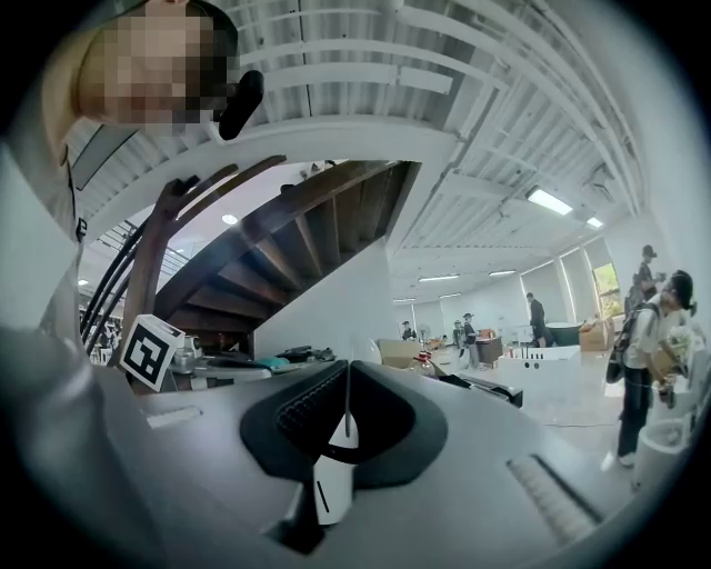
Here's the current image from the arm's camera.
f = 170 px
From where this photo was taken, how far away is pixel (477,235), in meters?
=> 2.51 meters
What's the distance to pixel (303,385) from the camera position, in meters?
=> 0.07 meters
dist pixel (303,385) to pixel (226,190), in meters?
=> 1.23 meters
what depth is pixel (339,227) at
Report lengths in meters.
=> 1.57 meters
